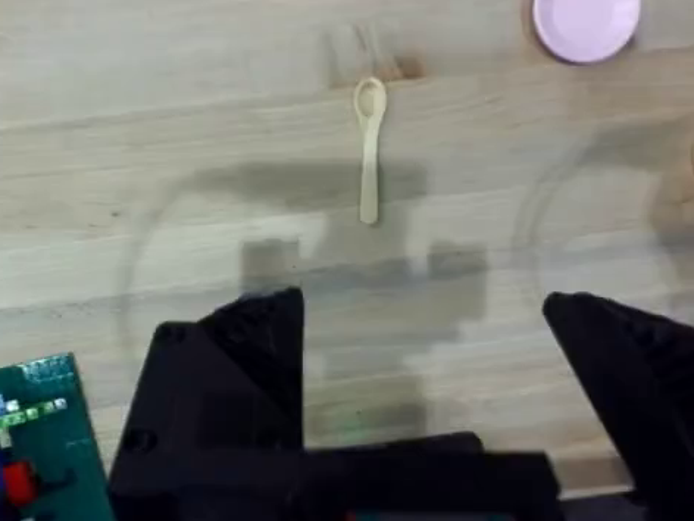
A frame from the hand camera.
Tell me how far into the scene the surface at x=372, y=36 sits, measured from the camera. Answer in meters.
I'd say 0.414m.
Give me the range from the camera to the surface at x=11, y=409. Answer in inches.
That's 15.8in.
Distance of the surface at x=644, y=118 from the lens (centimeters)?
It's about 44.0cm away.
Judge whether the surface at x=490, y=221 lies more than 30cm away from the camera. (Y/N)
Y
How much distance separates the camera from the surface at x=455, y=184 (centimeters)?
That's 43.0cm.
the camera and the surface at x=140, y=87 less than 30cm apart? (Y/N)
N
